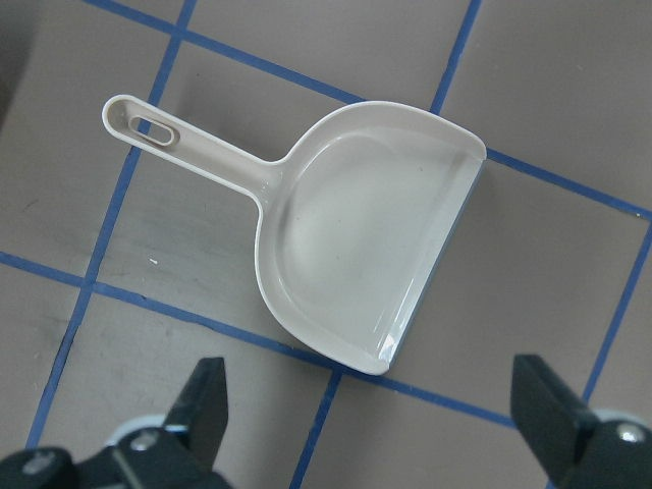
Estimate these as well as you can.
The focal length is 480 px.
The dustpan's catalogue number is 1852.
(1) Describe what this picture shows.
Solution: A white dustpan with nothing in it lies on a grey tiled surface with blue lines between the tiles, with dark gripper parts visible at the bottom corners.
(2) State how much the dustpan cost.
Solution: I can't tell the dustpan's price from the photo.
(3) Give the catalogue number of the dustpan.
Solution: It is 1852.
(4) How far the fingers are from the empty dustpan at pixel column 367, row 246? Report lengths in m.
Solution: 0.280m.
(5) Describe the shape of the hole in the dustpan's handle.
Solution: The hole is an elongated oval.
